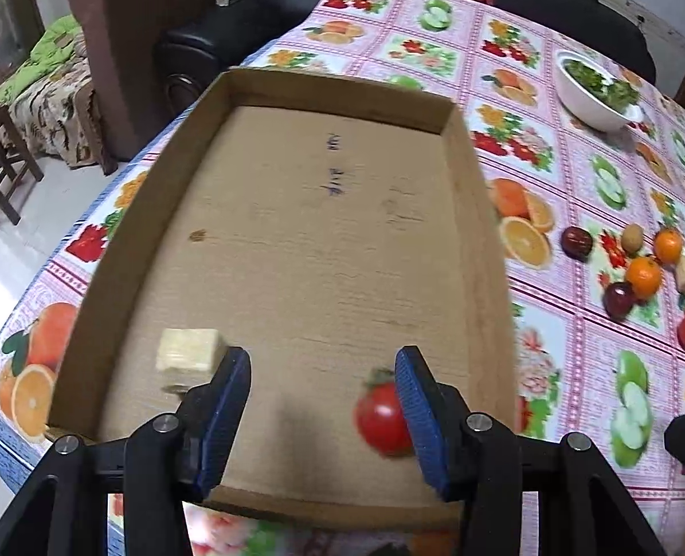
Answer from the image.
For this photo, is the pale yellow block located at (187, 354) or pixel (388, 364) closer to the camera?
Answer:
The pale yellow block located at (187, 354)
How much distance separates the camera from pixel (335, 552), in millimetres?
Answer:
About 126 mm
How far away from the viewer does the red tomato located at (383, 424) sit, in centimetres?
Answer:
About 13.7 cm
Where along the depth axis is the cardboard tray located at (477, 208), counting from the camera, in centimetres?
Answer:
About 21.3 cm
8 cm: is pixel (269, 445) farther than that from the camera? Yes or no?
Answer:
Yes
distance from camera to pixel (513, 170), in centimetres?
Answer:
About 28.1 cm
